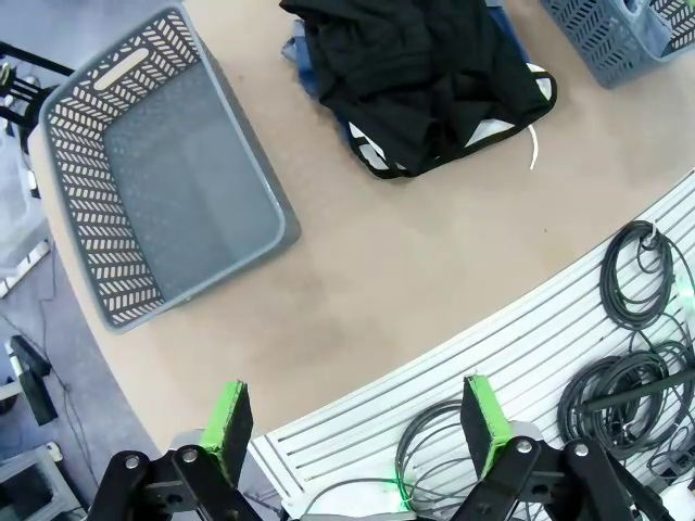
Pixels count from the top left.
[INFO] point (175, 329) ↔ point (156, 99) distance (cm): 31.2
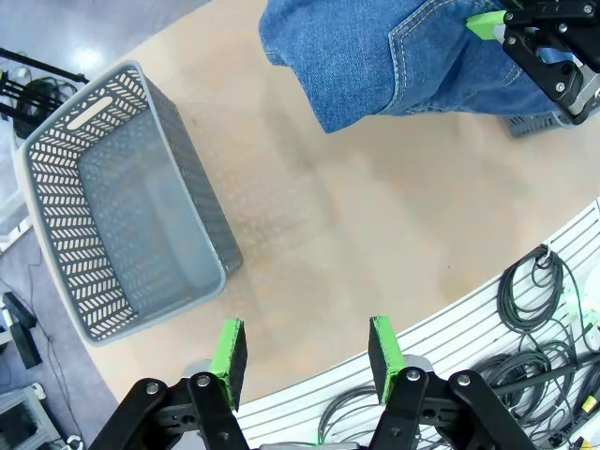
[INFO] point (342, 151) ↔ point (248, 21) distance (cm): 25.6
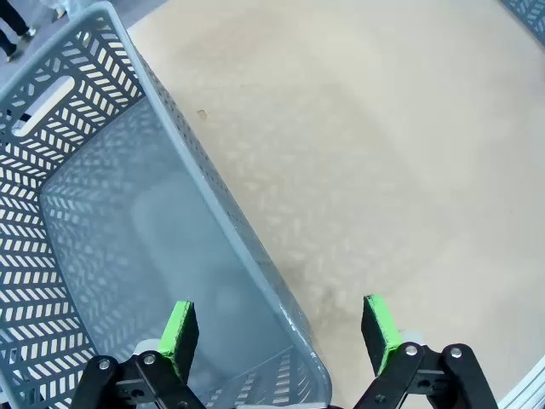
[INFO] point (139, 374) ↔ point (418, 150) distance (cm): 26.0
